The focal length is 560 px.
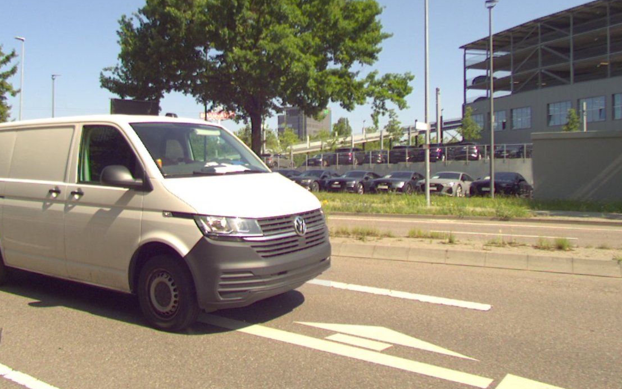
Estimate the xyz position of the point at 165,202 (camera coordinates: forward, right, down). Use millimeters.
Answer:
(5308, -1409, 79)

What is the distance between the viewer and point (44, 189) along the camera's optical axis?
558cm

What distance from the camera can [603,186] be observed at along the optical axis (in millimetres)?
22617

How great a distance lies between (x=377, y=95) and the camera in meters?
29.4

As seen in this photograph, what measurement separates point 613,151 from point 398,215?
9313 millimetres

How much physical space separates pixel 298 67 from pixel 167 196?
1789 cm

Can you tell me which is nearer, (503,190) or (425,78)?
(425,78)

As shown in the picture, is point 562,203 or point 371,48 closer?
point 562,203

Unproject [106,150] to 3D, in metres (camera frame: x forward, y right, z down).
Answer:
(6.84, -2.59, -0.53)

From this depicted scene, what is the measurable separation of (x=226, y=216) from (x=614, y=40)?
278 ft

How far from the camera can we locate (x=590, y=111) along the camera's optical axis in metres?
74.7

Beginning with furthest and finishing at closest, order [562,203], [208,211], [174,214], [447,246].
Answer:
[562,203] > [447,246] > [208,211] > [174,214]

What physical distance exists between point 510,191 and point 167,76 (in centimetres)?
1645

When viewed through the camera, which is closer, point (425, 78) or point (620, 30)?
point (425, 78)

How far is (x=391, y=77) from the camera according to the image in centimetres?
3021

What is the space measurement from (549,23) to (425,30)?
69.3 meters

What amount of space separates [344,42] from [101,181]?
2010cm

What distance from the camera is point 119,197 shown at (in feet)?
17.0

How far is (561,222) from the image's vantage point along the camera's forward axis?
56.0ft

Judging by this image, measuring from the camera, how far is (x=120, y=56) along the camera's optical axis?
2668 centimetres

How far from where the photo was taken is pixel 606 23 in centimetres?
8338

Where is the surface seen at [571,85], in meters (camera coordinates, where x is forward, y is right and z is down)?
(77.47, 34.11, -14.11)

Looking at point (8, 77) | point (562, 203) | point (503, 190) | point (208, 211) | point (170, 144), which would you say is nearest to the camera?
point (208, 211)
